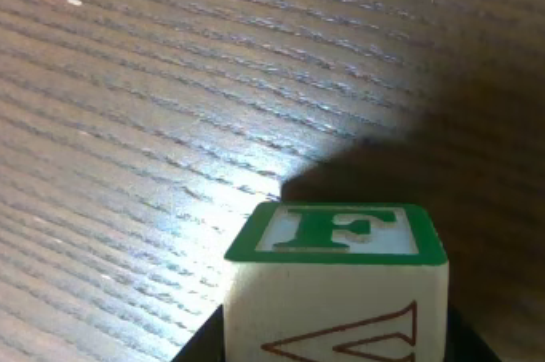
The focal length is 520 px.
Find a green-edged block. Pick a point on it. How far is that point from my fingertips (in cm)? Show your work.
Where the fingertips would meet: pixel (326, 345), depth: about 9.5 cm
Green-edged block: pixel (298, 232), depth: about 8.2 cm
Forward = object depth - fingertip depth = 8.2 - 9.5 = -1.3 cm
Right of the fingertips: about -0.4 cm
Down from the fingertips: about -2.3 cm
Total distance = sqrt(forward^2 + right^2 + down^2) = sqrt((-1.3)^2 + (-0.4)^2 + (-2.3)^2) = 2.7 cm
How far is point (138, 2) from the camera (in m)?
0.101
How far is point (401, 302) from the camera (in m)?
0.071
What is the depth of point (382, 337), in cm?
7.2
